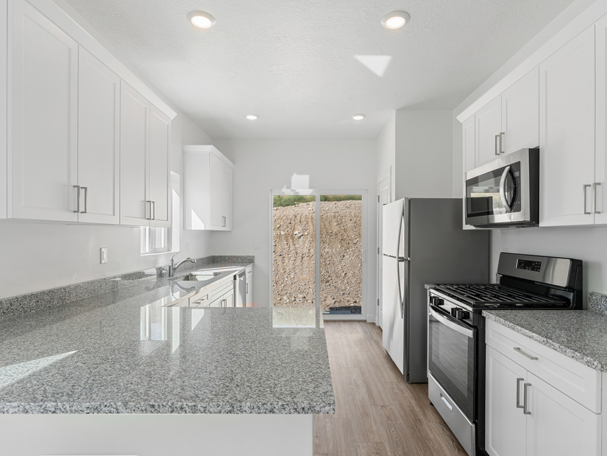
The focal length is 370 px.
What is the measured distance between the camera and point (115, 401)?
2.83 ft

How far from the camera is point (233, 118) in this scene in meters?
4.33

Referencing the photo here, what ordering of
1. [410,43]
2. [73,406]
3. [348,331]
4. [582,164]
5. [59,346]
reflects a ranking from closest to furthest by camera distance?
[73,406] < [59,346] < [582,164] < [410,43] < [348,331]

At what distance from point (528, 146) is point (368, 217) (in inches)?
128

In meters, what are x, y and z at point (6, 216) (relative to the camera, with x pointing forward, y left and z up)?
(1.32, 1.04, 0.04)

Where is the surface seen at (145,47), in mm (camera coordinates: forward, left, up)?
(2697, 1129, 1288)

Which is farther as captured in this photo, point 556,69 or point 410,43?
point 410,43

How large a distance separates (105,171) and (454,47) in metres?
2.43

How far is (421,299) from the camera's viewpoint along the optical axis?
312cm

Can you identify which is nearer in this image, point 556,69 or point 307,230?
point 556,69

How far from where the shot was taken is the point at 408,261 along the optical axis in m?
3.11

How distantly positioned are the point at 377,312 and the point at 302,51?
3.57 m

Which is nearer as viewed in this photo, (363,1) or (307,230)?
(363,1)

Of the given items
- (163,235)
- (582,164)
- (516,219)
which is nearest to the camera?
(582,164)

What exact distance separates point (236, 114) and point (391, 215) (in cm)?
206

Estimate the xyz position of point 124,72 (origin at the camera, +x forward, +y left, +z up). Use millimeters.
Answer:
(2099, 993, 863)

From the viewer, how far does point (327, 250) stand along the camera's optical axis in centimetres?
533

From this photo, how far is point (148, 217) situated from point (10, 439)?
1.54m

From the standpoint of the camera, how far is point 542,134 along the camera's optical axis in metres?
1.95

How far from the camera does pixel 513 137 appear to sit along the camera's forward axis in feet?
7.27

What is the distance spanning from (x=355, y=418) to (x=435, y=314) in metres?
0.92

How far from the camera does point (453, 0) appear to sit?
83.2 inches

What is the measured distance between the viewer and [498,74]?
3.03m
